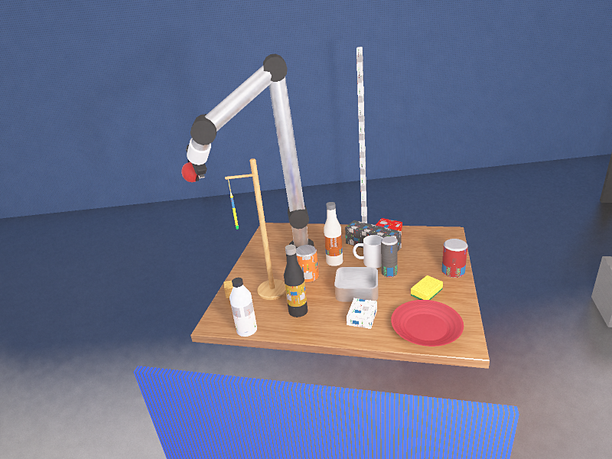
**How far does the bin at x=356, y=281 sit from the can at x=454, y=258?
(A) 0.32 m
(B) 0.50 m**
(A)

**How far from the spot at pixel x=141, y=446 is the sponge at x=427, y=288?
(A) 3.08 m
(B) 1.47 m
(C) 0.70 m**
(B)

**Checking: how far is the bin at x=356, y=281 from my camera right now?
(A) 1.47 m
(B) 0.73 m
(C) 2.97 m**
(A)

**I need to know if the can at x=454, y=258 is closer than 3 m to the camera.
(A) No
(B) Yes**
(B)

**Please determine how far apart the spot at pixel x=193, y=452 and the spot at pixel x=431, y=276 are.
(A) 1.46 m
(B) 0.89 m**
(B)

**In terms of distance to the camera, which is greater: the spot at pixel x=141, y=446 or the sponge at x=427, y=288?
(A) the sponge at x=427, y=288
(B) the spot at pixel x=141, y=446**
(B)

